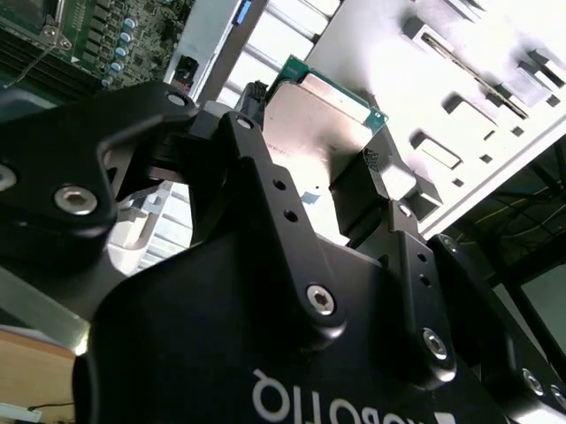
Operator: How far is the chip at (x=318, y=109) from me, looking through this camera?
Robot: 14.5cm
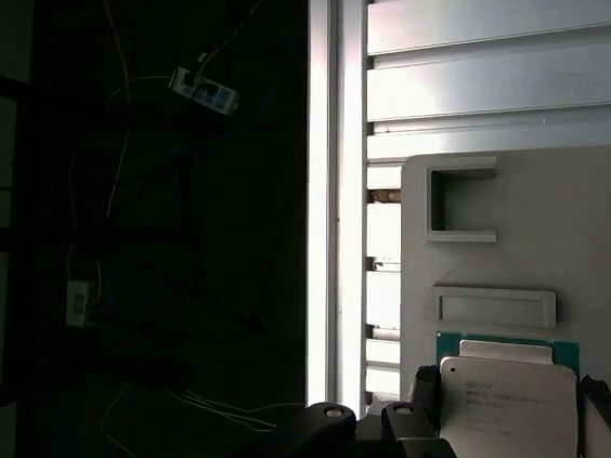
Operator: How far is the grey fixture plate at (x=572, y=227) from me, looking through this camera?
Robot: 15.4cm
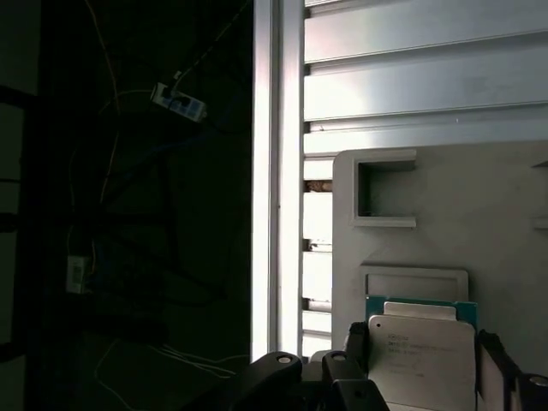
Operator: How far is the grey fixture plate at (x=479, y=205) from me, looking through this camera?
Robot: 13.4cm
